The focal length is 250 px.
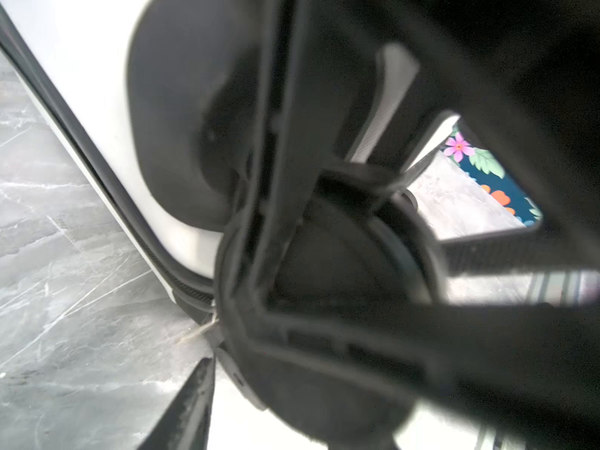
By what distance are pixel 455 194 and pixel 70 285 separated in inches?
22.69

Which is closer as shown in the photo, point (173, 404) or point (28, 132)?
point (173, 404)

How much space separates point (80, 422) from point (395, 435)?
0.733ft

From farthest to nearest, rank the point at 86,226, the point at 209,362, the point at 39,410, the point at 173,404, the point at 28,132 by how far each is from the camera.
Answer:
1. the point at 28,132
2. the point at 86,226
3. the point at 39,410
4. the point at 209,362
5. the point at 173,404

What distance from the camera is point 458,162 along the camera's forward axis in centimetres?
55.6

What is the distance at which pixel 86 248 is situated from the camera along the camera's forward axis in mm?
216

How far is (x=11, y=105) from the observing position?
0.842 feet

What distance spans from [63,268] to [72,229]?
3.8cm

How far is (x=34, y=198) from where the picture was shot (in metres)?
0.219

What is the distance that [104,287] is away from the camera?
20.7 centimetres

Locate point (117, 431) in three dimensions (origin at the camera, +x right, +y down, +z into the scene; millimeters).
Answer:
(-134, 142, 167)

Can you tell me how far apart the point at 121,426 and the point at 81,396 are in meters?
0.037

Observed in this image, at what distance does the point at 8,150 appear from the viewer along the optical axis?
231 mm

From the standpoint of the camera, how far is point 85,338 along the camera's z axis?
0.604 feet

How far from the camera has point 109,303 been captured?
0.664 feet

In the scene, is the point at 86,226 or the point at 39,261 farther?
the point at 86,226

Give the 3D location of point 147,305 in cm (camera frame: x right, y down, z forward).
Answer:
(-14.0, 6.9, 21.3)

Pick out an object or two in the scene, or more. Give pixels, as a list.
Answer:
- black zipper band (80, 128)
- white shell (80, 58)
